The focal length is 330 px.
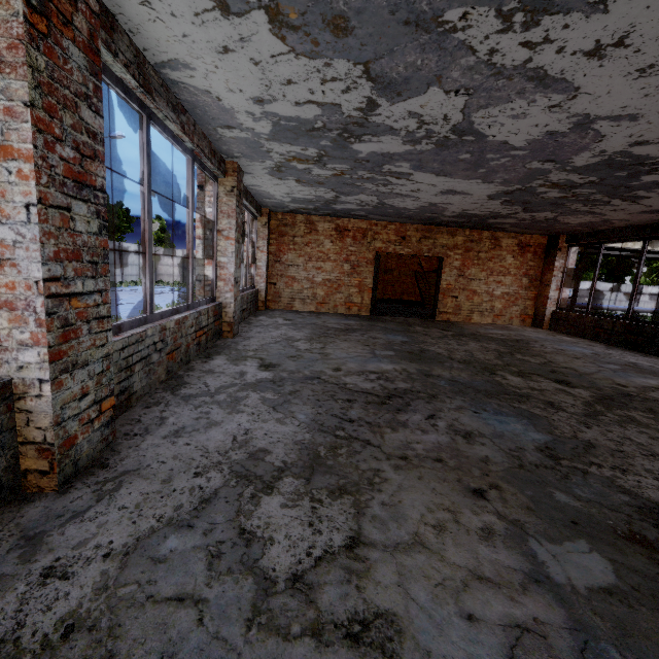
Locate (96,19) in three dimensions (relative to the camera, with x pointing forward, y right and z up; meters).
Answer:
(2.03, -1.44, 1.91)

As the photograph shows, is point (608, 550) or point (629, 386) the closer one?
point (608, 550)

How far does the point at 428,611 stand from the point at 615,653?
0.73m

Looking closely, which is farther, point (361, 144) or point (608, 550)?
point (361, 144)

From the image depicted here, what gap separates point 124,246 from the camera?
1139 inches

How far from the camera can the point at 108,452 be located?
2.40 m

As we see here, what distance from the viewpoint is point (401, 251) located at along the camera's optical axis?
446 inches

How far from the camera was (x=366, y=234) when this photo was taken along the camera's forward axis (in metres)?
11.1

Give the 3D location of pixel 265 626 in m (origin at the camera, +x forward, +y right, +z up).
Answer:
(1.32, -0.26, -1.19)

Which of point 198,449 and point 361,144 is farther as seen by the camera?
point 361,144

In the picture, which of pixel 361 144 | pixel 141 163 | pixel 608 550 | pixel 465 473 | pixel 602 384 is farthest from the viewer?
pixel 602 384

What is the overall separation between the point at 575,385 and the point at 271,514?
16.7 feet

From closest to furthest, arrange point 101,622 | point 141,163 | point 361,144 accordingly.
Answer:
1. point 101,622
2. point 141,163
3. point 361,144

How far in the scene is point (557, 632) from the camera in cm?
138

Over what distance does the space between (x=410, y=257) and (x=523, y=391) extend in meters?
15.3

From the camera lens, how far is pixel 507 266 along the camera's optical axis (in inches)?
457

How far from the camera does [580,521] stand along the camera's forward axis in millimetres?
2059

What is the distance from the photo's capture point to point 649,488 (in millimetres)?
2467

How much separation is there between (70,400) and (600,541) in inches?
128

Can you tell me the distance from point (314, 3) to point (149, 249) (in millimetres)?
2618

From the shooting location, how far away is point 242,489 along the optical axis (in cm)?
211

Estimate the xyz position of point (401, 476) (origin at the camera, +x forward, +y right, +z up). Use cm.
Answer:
(238, 52, -106)

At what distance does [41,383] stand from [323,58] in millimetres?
3205
